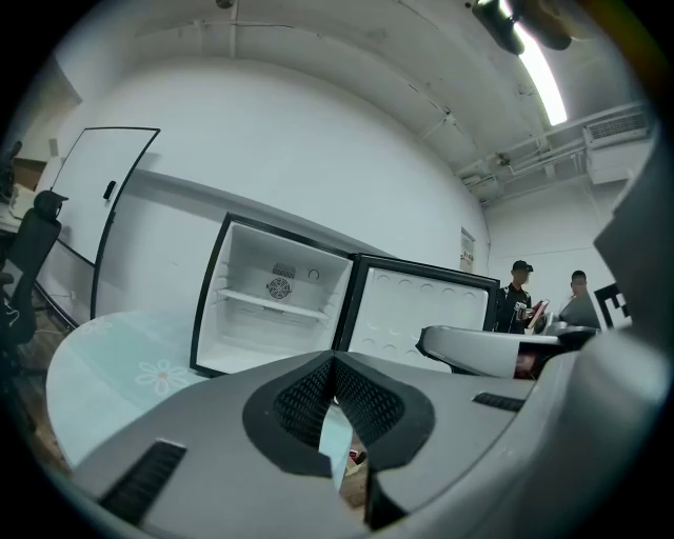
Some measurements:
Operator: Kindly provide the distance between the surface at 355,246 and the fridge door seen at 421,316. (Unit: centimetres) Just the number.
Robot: 82.2
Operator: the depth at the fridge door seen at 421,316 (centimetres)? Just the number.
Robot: 37.7
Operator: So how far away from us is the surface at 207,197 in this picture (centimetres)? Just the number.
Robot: 81.8
